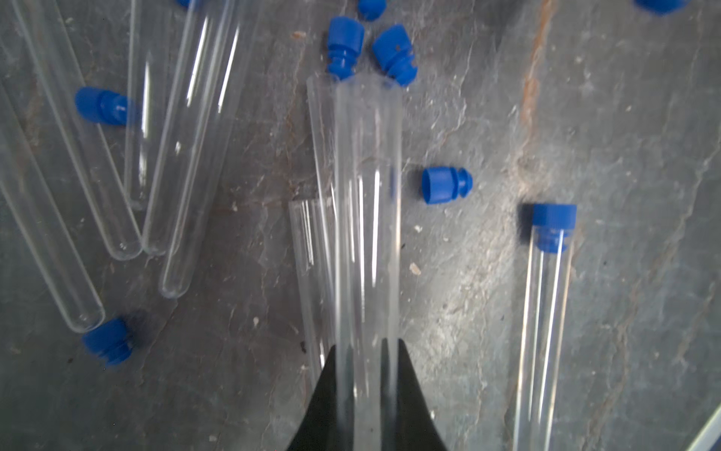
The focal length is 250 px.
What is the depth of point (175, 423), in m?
0.142
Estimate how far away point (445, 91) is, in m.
0.117
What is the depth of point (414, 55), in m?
0.117
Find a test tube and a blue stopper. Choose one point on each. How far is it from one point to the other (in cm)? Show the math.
Test tube: at (554, 217), depth ≈ 10.7 cm
Blue stopper: at (346, 32), depth ≈ 10.8 cm
Offset across the image ≈ 11.5 cm
Depth offset = 10.8 - 10.7 = 0.1 cm
Total distance = sqrt(offset across the image^2 + depth offset^2) = sqrt(11.5^2 + 0.1^2) = 11.5 cm
